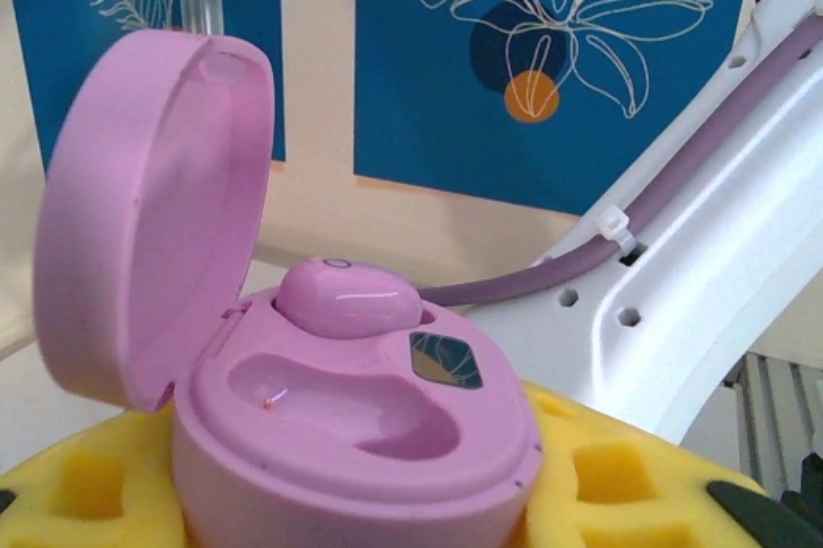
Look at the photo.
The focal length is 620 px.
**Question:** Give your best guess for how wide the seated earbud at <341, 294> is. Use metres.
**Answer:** 0.011 m

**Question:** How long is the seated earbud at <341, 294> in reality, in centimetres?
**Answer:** 2.1 cm

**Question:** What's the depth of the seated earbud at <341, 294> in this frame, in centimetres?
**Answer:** 8.3 cm

